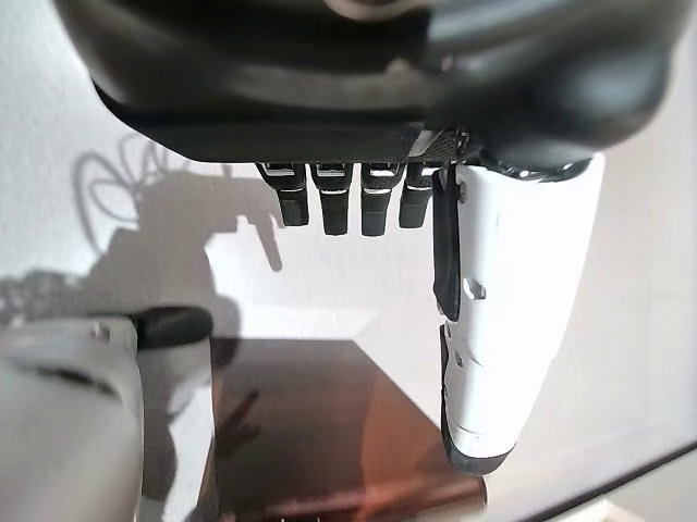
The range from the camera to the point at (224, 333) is 0.616 metres.
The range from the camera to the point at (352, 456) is 0.370 metres.
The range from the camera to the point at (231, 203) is 0.625 metres.
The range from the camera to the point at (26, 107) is 0.505 metres.
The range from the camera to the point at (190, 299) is 0.593 metres.
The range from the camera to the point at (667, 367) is 1.206 metres.
